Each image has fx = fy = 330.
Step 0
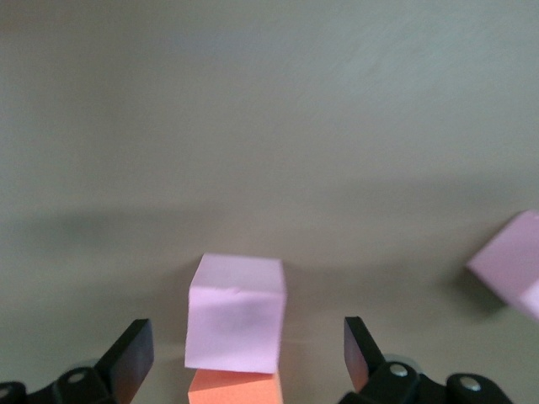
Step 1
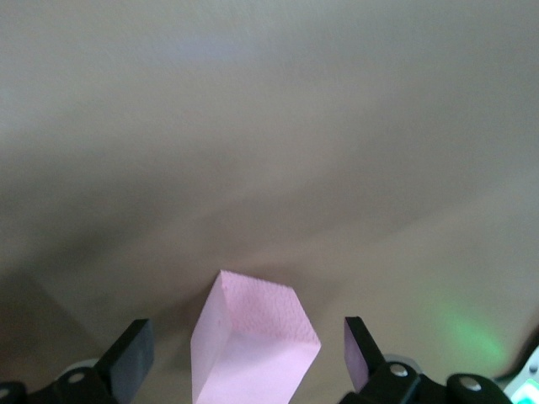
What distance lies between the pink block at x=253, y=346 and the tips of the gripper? 2.3 centimetres
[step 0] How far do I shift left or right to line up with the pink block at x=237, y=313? left 1.0 centimetres
